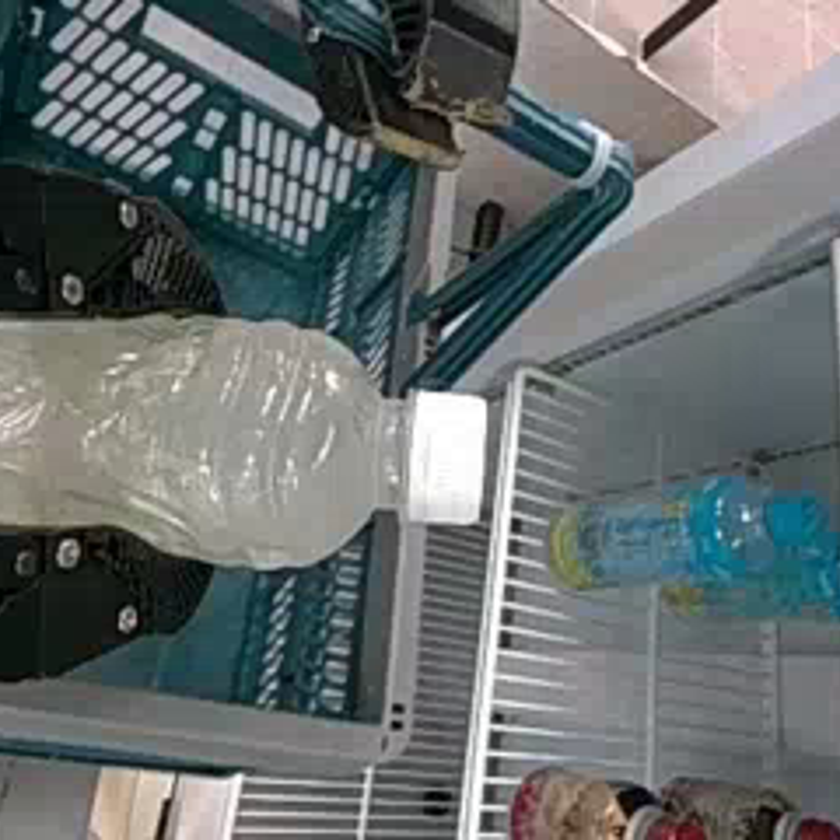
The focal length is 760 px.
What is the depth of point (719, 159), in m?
0.406
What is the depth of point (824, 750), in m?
0.653
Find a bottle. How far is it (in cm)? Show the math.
Location: (208, 432)
Endpoints: (148, 541), (163, 317)
Size in the image = √((163 - 148)² + (541 - 317)²) = 225 px
Actual size ≈ 4.4 cm
Distance = focal length · actual size / size in the image = 760 · 4.4 / 225 = 14.9 cm
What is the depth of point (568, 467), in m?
0.665
